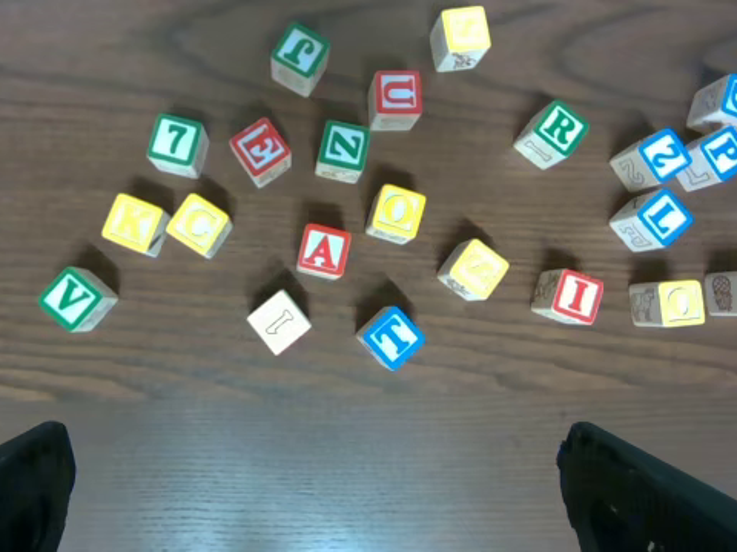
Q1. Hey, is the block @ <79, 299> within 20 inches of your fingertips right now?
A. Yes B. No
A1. A.

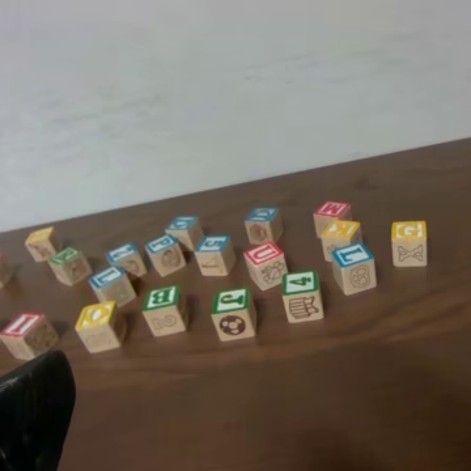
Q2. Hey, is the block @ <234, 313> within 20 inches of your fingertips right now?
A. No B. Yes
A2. B.

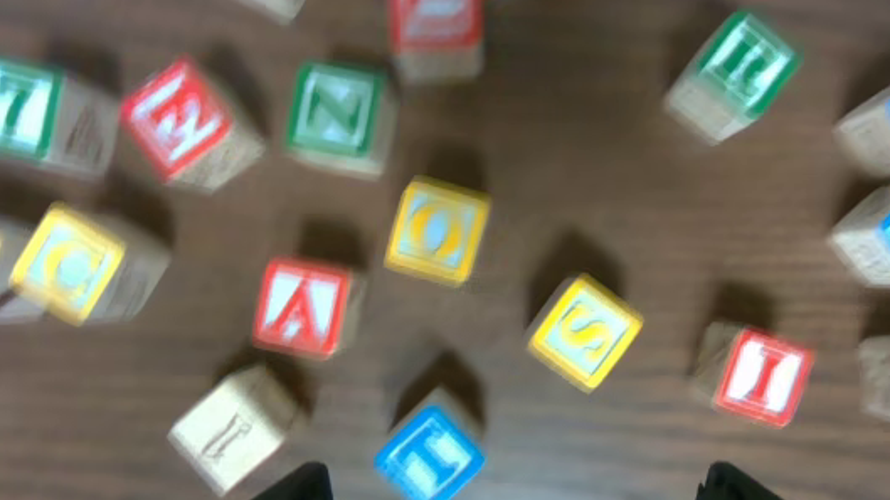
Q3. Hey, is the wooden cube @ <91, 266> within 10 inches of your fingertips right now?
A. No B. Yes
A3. B.

